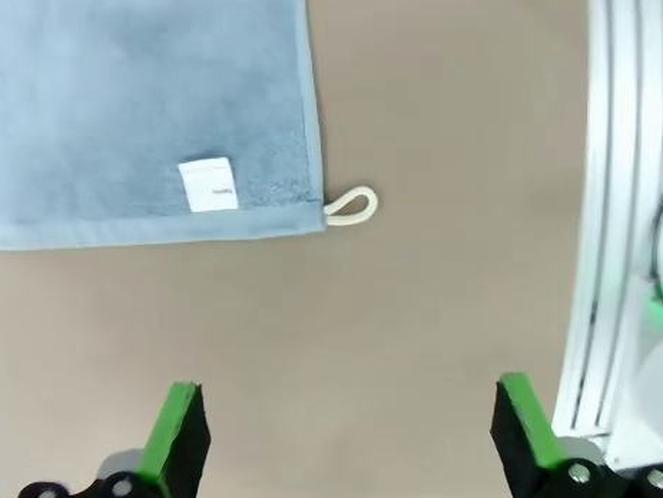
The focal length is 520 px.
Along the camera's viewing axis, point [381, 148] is 29.4 cm out.
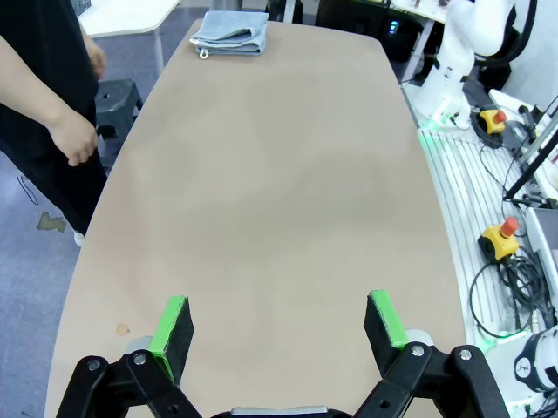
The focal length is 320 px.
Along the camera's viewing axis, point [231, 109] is 61.4 cm out.
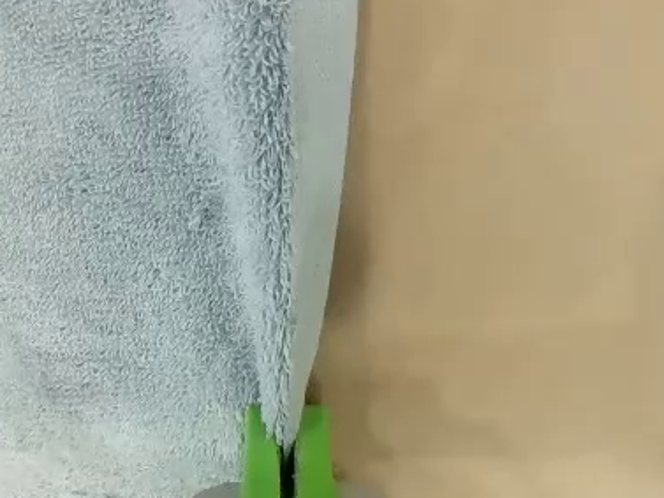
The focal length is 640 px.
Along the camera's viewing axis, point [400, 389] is 15.2 cm out.
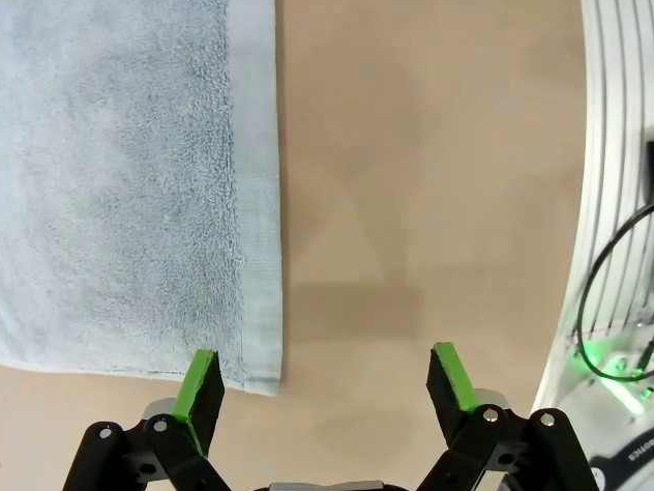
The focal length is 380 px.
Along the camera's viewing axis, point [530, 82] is 13.2 cm out.
